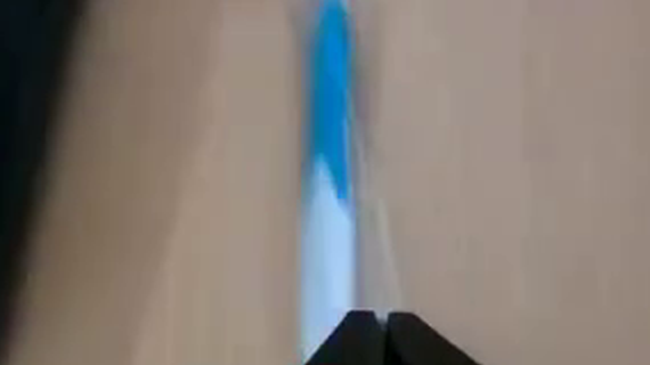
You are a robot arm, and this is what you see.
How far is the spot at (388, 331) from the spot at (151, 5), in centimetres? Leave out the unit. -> 15.9
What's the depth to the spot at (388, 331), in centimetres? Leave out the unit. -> 9.6
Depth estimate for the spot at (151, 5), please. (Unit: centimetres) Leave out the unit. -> 22.4
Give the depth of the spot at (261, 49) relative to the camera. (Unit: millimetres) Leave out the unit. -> 208
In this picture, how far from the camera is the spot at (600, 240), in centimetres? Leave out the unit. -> 16.9
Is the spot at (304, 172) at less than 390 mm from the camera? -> Yes.
